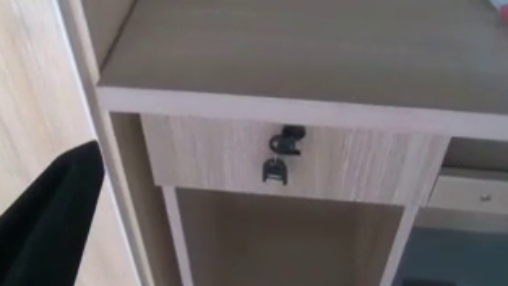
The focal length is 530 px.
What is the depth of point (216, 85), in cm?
44.4
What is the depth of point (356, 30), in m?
0.50
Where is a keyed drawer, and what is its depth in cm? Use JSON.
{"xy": [353, 166], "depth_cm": 50.8}
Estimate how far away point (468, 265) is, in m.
1.08
